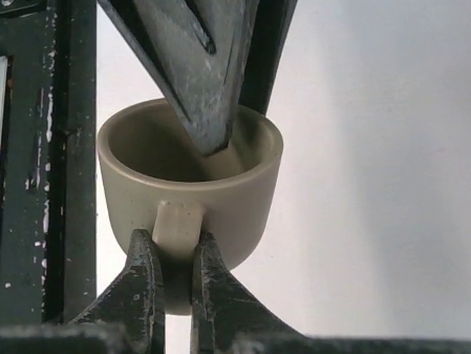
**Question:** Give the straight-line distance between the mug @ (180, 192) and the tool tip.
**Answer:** approx 23 mm

